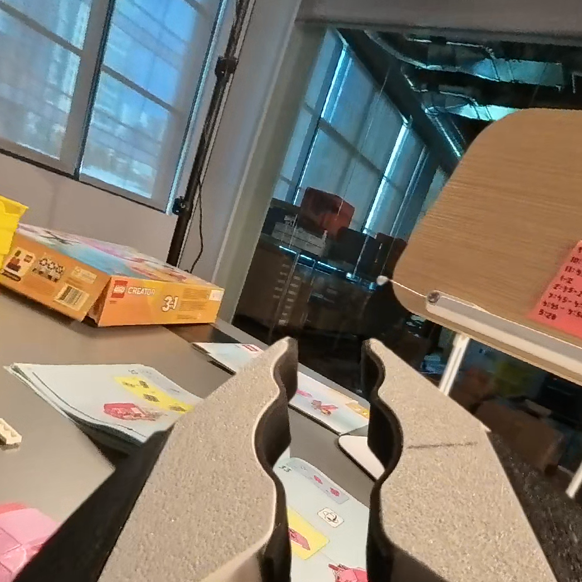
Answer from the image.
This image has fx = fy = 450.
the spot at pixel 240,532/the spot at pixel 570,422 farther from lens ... spot at pixel 570,422
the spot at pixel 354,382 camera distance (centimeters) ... 379
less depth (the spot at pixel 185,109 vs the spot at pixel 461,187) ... spot at pixel 461,187
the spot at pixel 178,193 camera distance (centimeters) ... 387
